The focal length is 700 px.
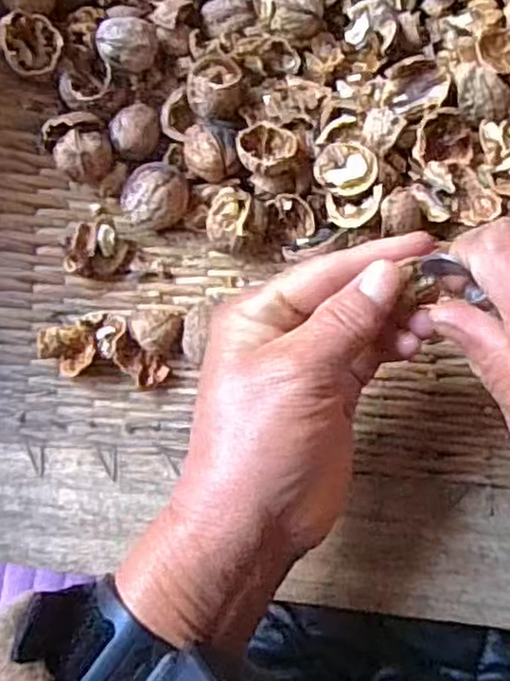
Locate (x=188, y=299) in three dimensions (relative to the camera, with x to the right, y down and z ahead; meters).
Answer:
(-0.035, -0.022, 0.368)

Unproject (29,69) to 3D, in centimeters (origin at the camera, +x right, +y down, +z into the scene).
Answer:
(-11.9, -14.3, 35.9)

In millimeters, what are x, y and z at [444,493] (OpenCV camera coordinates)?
(83, 67, 311)

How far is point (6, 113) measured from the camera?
37.1 cm

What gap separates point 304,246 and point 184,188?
0.071 meters

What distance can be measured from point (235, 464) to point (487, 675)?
0.165 meters

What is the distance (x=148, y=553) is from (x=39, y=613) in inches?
1.57

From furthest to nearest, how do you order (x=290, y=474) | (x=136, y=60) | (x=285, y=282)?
1. (x=136, y=60)
2. (x=285, y=282)
3. (x=290, y=474)

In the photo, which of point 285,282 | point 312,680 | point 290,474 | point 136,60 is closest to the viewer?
point 290,474

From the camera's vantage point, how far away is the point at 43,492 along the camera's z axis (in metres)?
0.341

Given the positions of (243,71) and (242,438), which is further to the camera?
(243,71)

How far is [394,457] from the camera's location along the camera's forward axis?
0.320 meters

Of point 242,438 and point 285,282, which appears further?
point 285,282

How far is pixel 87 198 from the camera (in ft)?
1.252

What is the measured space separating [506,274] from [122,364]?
207 mm

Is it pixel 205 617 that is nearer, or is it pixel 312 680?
pixel 205 617

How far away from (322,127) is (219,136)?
0.055 m

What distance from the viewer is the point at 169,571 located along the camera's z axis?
242 millimetres

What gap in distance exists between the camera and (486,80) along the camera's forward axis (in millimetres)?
318

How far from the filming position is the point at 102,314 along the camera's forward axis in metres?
0.361

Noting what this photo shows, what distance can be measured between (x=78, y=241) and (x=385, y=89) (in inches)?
7.01

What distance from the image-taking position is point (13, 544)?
34.3 centimetres

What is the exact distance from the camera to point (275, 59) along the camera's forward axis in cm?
36.5
